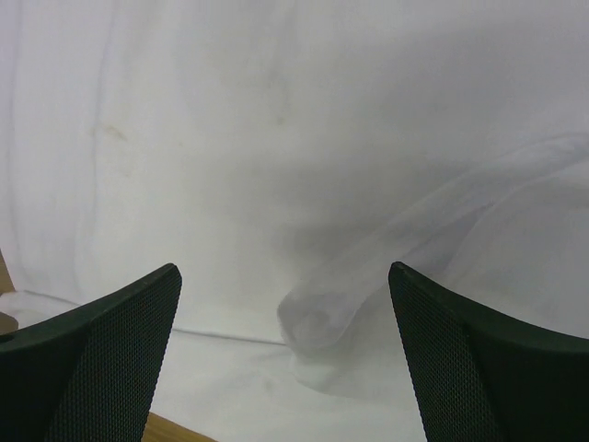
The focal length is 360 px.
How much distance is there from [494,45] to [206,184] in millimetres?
153

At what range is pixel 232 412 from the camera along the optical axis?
26.0 cm

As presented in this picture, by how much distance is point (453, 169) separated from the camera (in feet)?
0.470

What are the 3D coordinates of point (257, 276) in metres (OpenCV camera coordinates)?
(-0.023, 0.031, 0.210)

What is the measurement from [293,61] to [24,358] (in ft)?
0.479

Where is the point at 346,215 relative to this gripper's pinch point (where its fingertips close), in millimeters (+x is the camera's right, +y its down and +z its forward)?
(30, -23, 23)

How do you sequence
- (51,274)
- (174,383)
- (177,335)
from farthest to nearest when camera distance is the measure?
(51,274)
(174,383)
(177,335)

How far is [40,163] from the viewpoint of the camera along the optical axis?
0.290 metres

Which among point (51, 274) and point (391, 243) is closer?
point (391, 243)

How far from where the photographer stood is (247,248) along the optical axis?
0.208 meters

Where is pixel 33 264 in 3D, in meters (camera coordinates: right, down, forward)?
(-0.258, 0.041, 0.349)

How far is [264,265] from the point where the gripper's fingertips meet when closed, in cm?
5.8

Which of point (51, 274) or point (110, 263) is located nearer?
point (110, 263)

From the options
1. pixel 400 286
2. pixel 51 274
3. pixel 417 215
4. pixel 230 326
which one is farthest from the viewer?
pixel 51 274

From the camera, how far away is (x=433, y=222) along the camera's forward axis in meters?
0.153

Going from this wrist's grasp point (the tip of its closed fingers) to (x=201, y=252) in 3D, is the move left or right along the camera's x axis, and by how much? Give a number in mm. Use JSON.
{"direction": "left", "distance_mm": 54}

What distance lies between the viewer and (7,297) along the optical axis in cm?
40.7

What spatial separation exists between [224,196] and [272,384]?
4.87 inches

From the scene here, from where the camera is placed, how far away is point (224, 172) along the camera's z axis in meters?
0.200

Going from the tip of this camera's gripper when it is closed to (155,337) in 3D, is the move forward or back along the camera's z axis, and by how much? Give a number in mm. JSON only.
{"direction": "back", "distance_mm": 27}

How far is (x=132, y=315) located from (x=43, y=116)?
0.242 metres

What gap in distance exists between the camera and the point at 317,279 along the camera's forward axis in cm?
19.0

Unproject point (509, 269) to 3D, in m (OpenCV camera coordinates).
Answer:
(0.085, 0.019, 0.144)

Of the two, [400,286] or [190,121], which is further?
[190,121]

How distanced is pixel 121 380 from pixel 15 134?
0.968 feet

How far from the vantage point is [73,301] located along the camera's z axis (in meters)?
0.331
